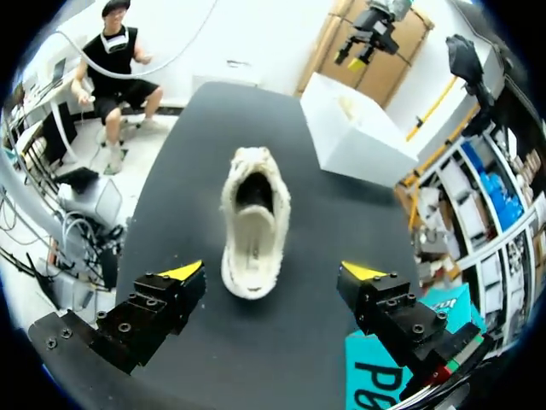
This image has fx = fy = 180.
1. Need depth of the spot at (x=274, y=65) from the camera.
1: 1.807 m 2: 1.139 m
2: 1.139 m
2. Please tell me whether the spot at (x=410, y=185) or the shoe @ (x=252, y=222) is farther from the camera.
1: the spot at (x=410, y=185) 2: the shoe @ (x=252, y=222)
1: the spot at (x=410, y=185)
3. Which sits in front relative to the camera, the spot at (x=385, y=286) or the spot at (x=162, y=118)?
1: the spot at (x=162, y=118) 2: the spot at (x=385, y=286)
2: the spot at (x=385, y=286)
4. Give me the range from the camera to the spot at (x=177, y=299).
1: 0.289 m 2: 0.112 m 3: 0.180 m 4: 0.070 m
4: 0.070 m
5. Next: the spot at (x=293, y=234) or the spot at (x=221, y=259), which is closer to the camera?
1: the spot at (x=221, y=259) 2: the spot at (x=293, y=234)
1: the spot at (x=221, y=259)
